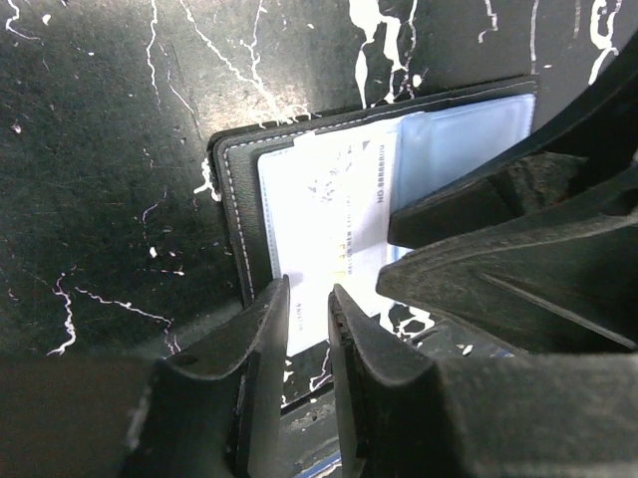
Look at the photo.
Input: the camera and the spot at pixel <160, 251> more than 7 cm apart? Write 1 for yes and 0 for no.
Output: 1
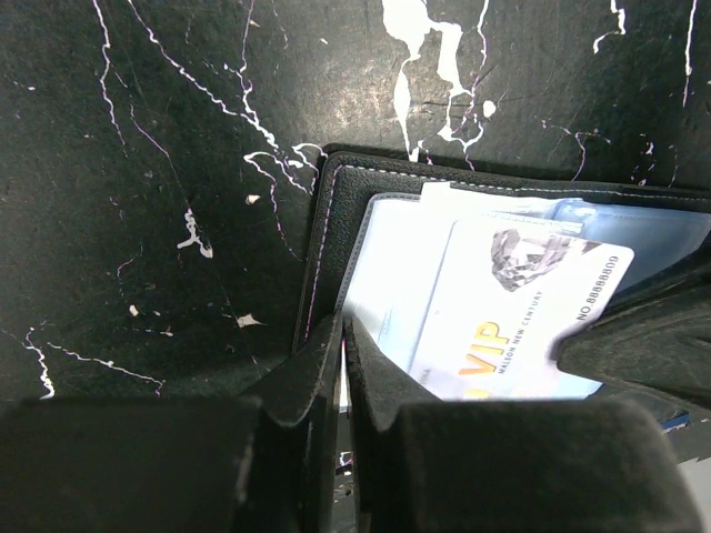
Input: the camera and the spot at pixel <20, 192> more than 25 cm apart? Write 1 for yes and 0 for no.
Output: 0
